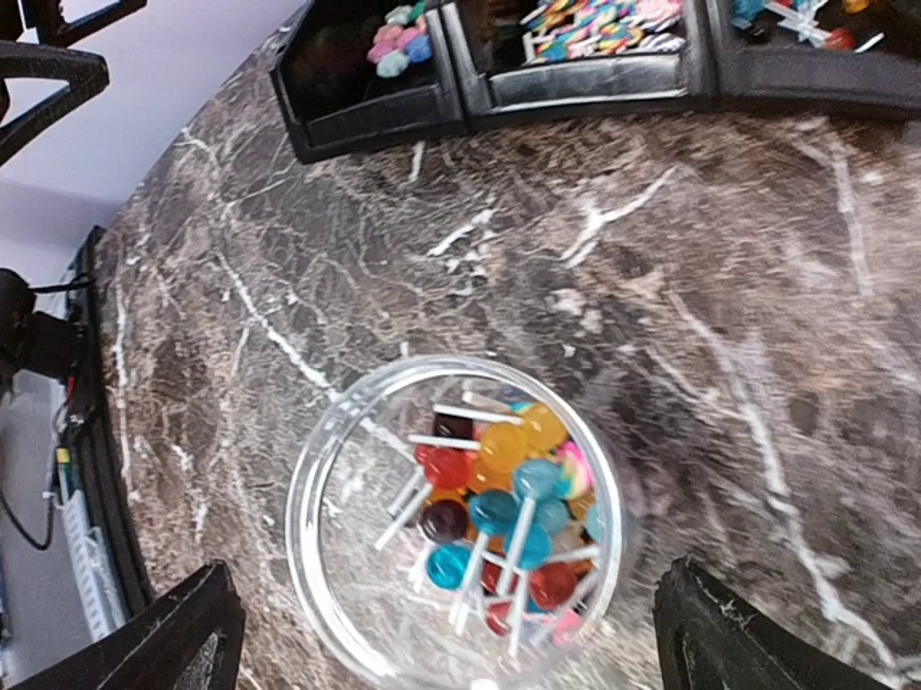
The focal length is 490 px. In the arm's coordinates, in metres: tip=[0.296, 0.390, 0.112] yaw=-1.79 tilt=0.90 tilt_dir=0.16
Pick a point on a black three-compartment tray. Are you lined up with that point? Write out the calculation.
Black three-compartment tray: pixel (769, 78)
Where the gripper would land if lowered vertically: (514, 575)
Error right in the image ≈ 0.124 m
Error up in the image ≈ 0.176 m
Image right, in the arm's axes = (cos(yaw), sin(yaw)) = (cos(-1.79), sin(-1.79)) = (-0.217, -0.976)
Image up, in the arm's axes = (-sin(yaw), cos(yaw)) = (0.976, -0.217)
Move = error right × image right + error up × image up = 0.124 × (-0.217, -0.976) + 0.176 × (0.976, -0.217) = (0.145, -0.159) m
New position = tip + move = (0.296, 0.390) + (0.145, -0.159) = (0.441, 0.231) m
Distance to move = √(0.145² + (-0.159)²) = 0.215 m
Lined up (within 0.02 m)? 0.215 ≥ 0.02, so no
